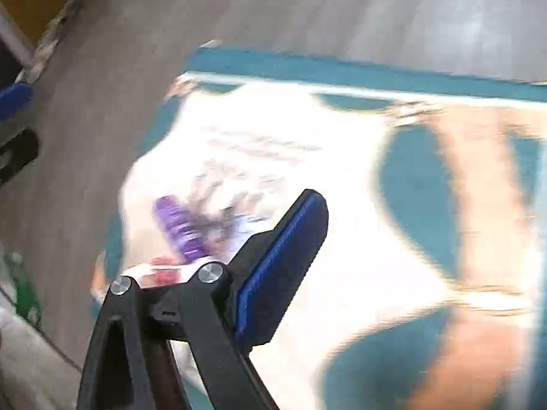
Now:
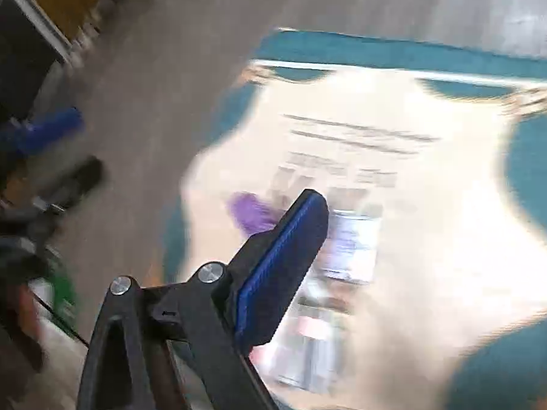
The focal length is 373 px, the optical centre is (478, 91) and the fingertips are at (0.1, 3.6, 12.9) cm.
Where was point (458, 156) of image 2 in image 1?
[340, 165]
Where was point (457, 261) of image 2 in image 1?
[333, 263]
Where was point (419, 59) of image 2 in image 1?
[316, 73]
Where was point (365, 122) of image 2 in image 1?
[265, 133]
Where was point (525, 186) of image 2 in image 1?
[396, 194]
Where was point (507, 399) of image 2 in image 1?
[380, 396]
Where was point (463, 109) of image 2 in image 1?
[349, 120]
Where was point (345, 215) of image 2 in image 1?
[244, 217]
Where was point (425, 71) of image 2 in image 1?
[320, 85]
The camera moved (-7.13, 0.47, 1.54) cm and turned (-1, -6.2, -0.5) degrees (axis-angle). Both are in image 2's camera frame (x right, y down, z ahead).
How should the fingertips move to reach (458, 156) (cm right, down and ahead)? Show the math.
Same point in image 1: (340, 165)
Lens distortion: too large to triangulate
Depth by eye ~ 30.2 cm
Right of the camera = (x - centre x) * depth / focal length = (458 - 478) * 30.2 / 373 = -1.6 cm
Down from the camera = (y - centre y) * depth / focal length = (156 - 91) * 30.2 / 373 = 5.3 cm
From the fingertips = (right, down, depth) - fingertips = (-1.6, 5.3, 30.2) - (0.1, 3.6, 12.9) = (-1.7, 1.7, 17.3) cm
If I closed now, would that point be between the fingertips? no
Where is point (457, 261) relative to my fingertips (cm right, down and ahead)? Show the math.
Same point in image 1: (333, 263)
Lens distortion: too large to triangulate
Depth by eye ~ 25.4 cm
Right of the camera ~ -1.5 cm
Down from the camera ~ 12.5 cm
From the fingertips = (right, down, depth) - fingertips = (-1.5, 12.5, 25.4) - (0.1, 3.6, 12.9) = (-1.6, 8.9, 12.5) cm
If I closed now, would that point be between the fingertips? no
